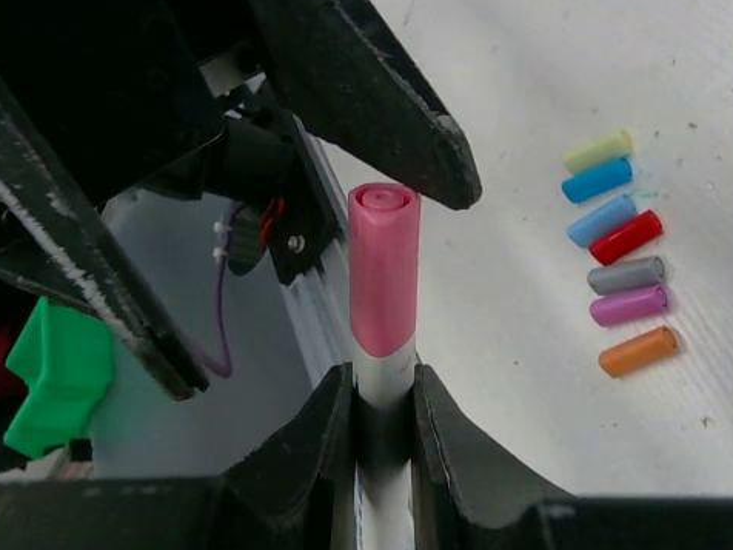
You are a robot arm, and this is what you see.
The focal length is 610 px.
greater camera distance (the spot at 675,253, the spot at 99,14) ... The spot at 675,253.
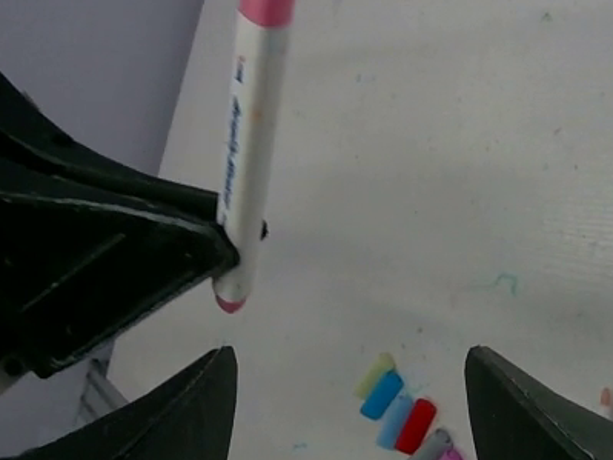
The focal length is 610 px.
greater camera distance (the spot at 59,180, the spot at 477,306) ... The spot at 477,306.
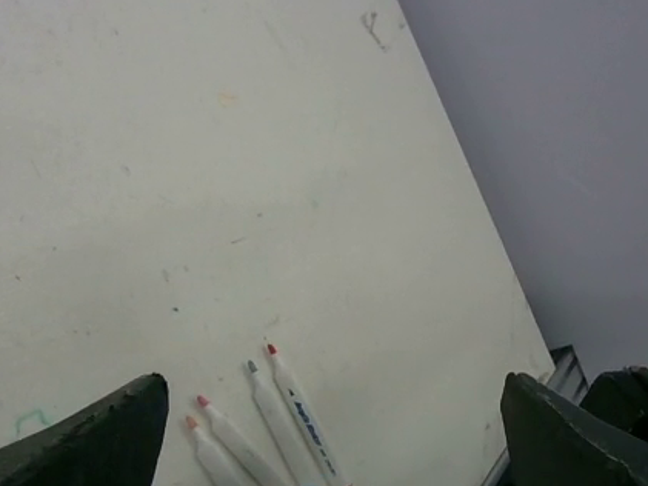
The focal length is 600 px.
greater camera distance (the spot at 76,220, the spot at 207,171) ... The spot at 207,171.
